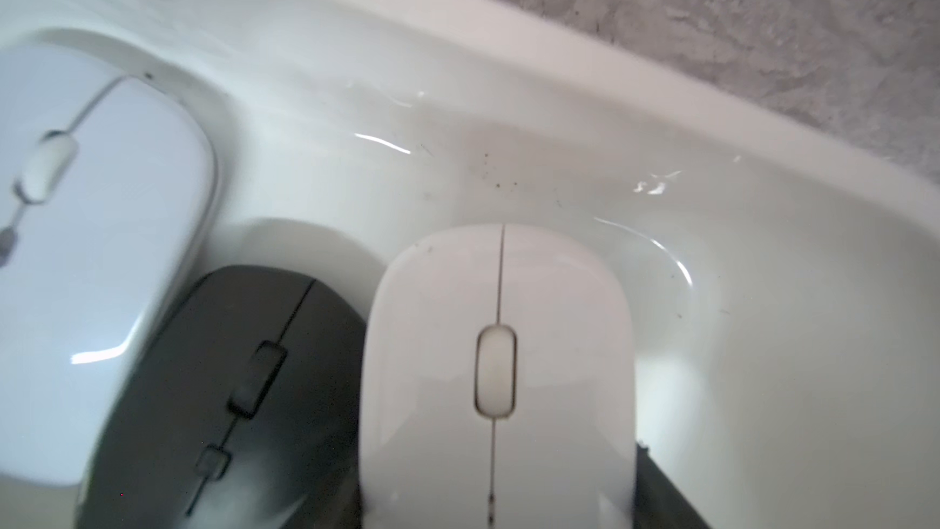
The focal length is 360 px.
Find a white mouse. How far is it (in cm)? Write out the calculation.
Location: (473, 481)
Opposite edges: (360, 399), (634, 396)
Size in pixels = √((634 - 360)² + (399 - 396)²) = 274 px
Actual size ≈ 5.3 cm
Distance from the camera = focal length · actual size / size in pixels = 360 · 5.3 / 274 = 7.0 cm
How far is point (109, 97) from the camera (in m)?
0.082
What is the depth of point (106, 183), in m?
0.081
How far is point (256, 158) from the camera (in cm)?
9.9
